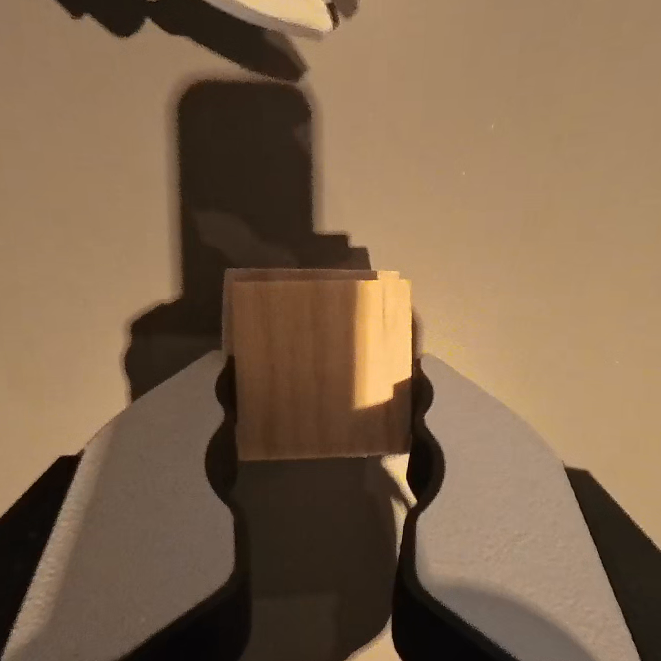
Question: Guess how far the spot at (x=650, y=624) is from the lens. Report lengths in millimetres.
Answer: 63 mm or so.

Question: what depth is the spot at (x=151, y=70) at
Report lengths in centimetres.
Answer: The spot at (x=151, y=70) sits about 20.6 cm away.

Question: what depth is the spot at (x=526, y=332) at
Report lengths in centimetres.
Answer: Approximately 21.4 cm.

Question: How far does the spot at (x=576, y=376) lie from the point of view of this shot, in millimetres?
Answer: Approximately 215 mm.

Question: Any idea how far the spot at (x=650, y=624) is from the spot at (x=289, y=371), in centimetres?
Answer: approx 7.8 cm

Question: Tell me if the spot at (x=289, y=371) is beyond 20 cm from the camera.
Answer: No

